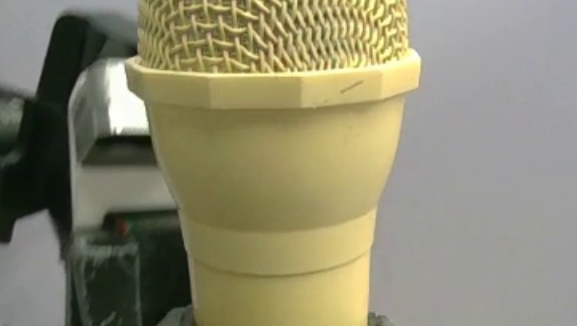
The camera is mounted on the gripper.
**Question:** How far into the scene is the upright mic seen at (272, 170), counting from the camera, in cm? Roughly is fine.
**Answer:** 11

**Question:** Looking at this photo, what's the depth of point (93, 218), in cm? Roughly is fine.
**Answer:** 25

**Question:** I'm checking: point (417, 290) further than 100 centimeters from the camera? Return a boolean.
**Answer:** false

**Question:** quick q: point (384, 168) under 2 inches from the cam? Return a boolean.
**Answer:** false

